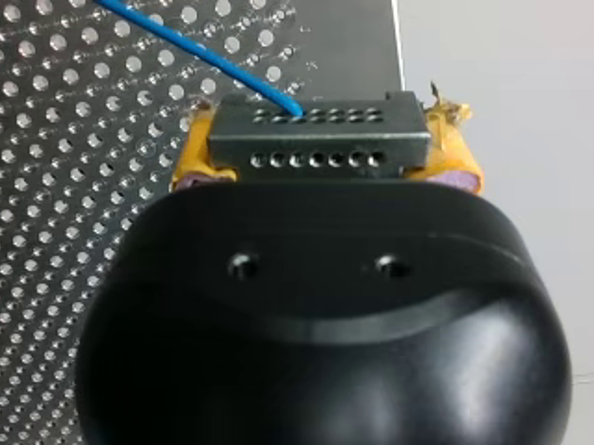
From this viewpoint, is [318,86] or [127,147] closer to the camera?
[318,86]

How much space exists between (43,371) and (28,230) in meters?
0.131

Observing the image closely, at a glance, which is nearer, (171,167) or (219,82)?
(219,82)

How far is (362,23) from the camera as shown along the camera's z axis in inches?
12.45

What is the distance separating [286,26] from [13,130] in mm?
186

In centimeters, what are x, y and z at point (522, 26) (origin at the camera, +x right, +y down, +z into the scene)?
(12.9, -11.2, 32.0)

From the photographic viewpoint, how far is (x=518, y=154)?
13.99 inches

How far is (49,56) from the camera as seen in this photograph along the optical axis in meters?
0.335

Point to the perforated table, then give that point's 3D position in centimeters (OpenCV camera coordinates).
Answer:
(15, 186), at (-18.8, -2.4, 37.5)

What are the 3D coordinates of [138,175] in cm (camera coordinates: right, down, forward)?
(-10.4, -3.1, 36.7)

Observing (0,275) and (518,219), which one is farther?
(0,275)

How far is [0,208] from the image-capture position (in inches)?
15.08

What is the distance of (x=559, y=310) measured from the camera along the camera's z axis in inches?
16.12

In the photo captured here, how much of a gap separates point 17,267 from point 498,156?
343mm

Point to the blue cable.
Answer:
(182,47)

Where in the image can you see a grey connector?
[314, 119]

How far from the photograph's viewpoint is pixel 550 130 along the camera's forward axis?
348mm

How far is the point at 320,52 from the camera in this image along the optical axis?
1.067 feet

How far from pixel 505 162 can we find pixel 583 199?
0.061 metres

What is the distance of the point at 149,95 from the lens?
0.344 metres
